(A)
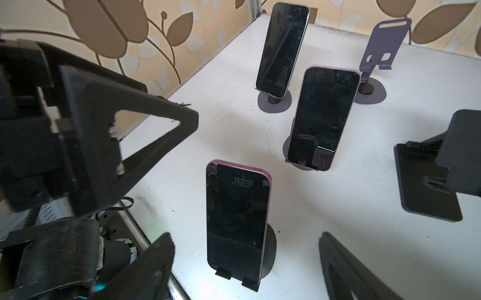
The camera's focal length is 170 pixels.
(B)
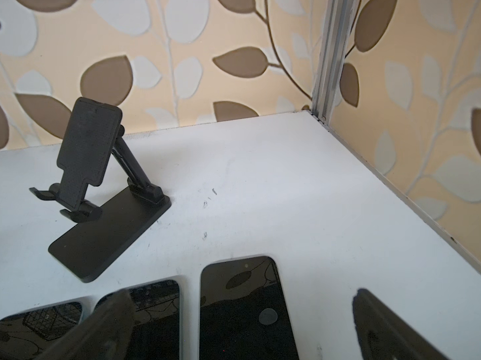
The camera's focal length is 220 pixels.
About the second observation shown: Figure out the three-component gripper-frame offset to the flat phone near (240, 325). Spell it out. zero centimetres left / nine centimetres down / four centimetres forward
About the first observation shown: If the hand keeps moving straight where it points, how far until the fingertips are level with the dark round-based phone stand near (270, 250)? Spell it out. eleven centimetres
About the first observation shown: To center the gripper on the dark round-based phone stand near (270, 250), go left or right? right
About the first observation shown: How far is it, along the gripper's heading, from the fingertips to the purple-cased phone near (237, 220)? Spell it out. seven centimetres
